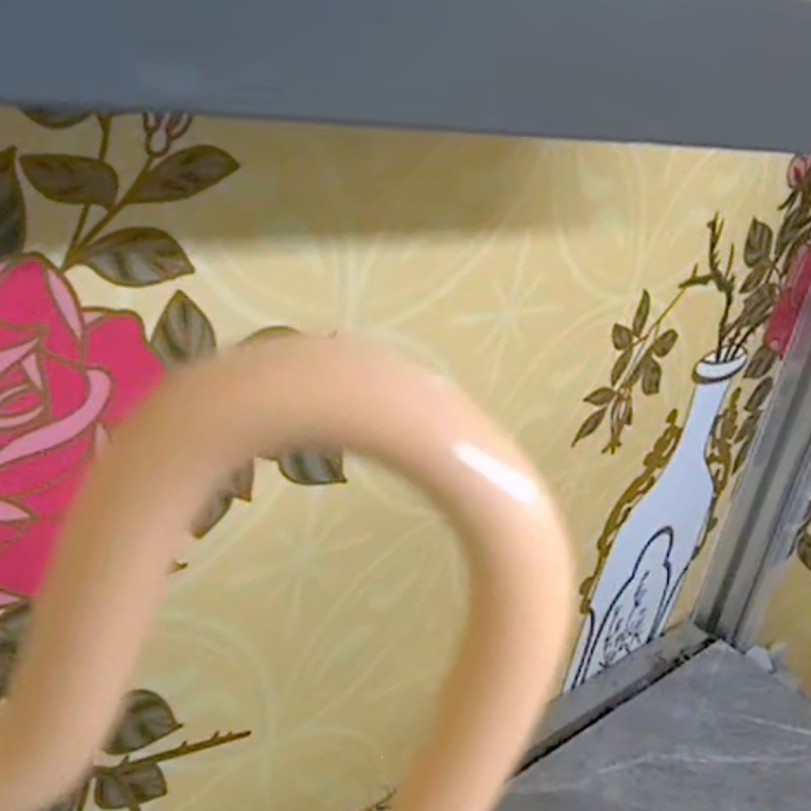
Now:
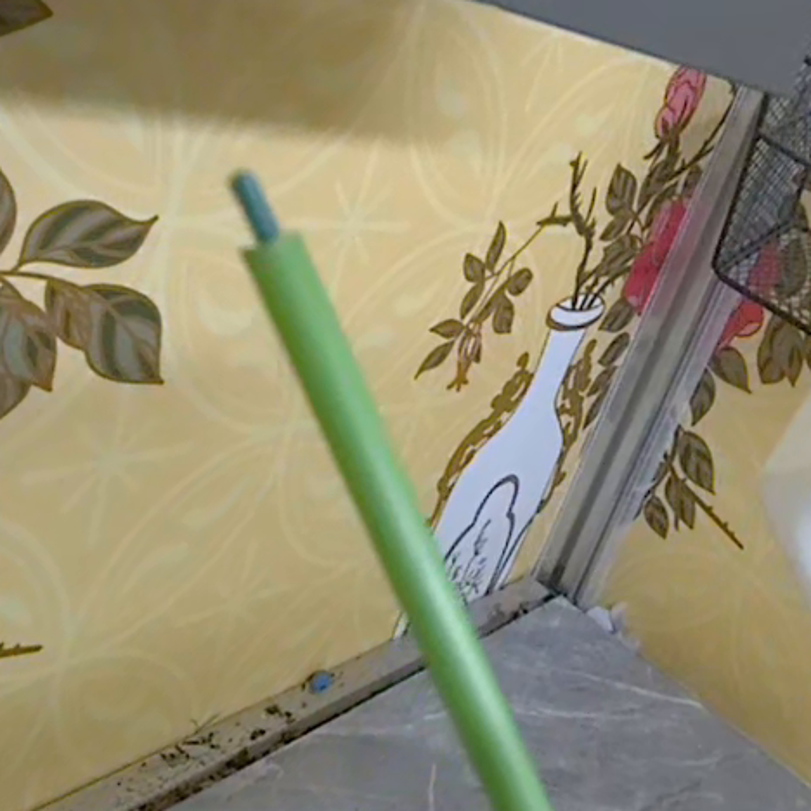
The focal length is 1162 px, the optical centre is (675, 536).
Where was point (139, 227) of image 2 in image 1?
[320, 343]
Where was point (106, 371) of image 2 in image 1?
[297, 477]
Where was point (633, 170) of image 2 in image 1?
[768, 221]
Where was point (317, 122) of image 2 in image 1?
[472, 223]
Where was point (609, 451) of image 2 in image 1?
[758, 493]
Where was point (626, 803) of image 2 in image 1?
out of view
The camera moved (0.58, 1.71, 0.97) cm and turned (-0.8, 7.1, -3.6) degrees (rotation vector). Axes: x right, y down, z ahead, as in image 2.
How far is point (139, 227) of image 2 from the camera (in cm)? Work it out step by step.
Same point in image 1: (320, 343)
Lens distortion: small, but non-square pixels can throw off triangulation
Estimated depth: about 39.1 cm
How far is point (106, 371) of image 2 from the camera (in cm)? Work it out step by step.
Same point in image 1: (297, 477)
Lens distortion: small, but non-square pixels can throw off triangulation
Estimated depth: about 41.1 cm
